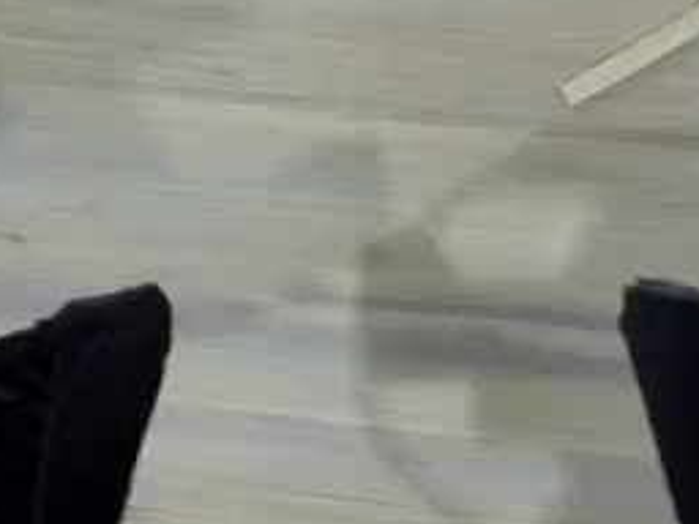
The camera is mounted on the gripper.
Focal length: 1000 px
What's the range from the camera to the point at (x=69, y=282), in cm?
approximately 48.6 cm

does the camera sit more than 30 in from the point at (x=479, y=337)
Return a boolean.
false

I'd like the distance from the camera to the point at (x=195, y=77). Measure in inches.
approximately 18.6 in

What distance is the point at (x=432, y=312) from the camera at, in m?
approximately 0.471 m

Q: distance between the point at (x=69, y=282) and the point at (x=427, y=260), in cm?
approximately 17.2 cm

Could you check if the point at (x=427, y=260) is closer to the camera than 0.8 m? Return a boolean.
true

